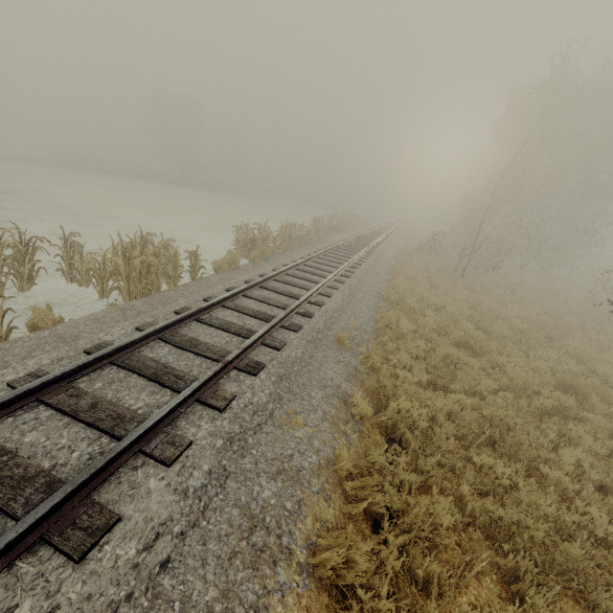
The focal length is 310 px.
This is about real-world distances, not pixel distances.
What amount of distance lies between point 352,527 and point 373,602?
2.94 ft

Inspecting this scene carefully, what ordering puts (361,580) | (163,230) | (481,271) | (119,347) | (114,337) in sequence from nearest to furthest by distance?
(361,580) < (119,347) < (114,337) < (163,230) < (481,271)

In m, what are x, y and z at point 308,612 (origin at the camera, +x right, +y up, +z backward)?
(0.02, -2.75, -2.76)

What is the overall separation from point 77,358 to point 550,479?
7.57m

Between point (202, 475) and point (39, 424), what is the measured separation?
196cm

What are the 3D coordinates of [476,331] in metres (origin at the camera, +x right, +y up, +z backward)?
(5.52, -0.82, -9.95)

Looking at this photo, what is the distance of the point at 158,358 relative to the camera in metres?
5.04

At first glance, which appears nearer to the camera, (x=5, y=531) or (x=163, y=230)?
(x=5, y=531)

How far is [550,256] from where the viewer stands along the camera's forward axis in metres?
26.0

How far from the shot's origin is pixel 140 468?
3.25m

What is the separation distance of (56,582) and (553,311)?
1891 centimetres

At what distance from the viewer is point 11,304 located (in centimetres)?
735

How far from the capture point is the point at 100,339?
5191 millimetres

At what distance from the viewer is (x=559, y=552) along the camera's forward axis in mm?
3490

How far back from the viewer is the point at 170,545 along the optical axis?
2.76 metres

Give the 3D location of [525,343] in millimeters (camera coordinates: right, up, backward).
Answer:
(7375, -1243, -10328)

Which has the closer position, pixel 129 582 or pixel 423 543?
pixel 129 582

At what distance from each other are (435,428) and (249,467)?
9.82 ft

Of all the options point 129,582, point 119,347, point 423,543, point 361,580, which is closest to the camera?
point 129,582

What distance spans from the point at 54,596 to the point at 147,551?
0.63m

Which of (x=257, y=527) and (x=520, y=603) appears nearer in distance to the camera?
(x=257, y=527)

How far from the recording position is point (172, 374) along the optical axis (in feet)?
15.2

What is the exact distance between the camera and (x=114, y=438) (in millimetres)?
3498
